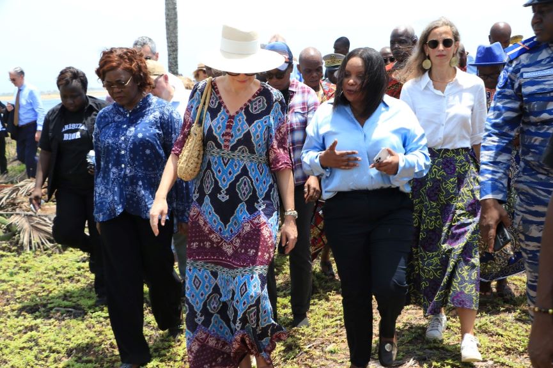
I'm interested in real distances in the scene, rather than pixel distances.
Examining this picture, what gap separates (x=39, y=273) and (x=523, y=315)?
568 cm

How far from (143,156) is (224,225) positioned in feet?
3.45

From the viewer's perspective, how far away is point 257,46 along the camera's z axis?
179 inches

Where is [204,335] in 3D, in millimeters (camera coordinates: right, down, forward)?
(-497, 1054, 4605)

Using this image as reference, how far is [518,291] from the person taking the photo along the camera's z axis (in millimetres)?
6262

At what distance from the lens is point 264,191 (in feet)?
14.9

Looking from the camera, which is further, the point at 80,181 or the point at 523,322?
the point at 80,181

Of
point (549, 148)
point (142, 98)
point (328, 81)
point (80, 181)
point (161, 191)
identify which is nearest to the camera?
point (549, 148)

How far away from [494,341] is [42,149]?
459 centimetres

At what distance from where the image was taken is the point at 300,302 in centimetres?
580

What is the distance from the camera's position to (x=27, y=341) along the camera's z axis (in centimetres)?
621

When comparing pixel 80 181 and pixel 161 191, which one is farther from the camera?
pixel 80 181

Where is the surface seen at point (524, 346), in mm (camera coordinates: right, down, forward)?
(1875, 1230, 5016)

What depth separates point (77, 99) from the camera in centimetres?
659

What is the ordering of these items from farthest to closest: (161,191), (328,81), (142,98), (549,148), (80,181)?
(328,81)
(80,181)
(142,98)
(161,191)
(549,148)

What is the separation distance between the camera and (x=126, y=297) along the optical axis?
17.0 ft

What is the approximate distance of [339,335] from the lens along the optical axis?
5.60 meters

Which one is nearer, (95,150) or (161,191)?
(161,191)

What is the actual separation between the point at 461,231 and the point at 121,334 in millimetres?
2726

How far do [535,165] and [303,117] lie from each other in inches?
94.2

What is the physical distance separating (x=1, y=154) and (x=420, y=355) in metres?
14.1

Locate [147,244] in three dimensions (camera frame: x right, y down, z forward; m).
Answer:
(-1.02, 0.48, 5.24)

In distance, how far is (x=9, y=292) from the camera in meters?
7.61
